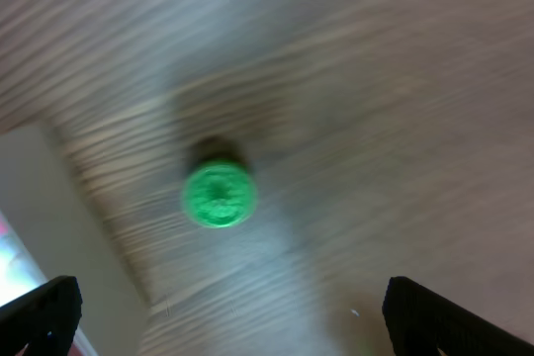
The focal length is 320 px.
**Can you tell how far the green disc near (220, 191) is from the camera?**
0.238 m

**I need to line up with the green disc near (220, 191). How far sideways?**
0.006 m left

